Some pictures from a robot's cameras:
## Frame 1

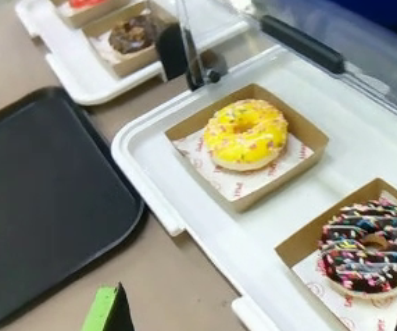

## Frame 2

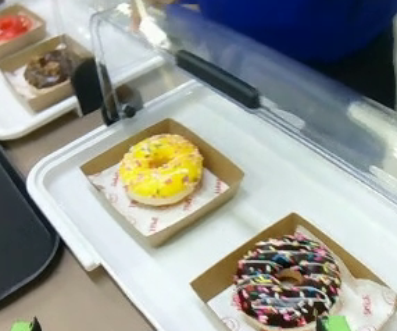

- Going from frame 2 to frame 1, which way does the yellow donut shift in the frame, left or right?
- right
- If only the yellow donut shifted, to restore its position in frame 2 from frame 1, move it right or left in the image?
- left
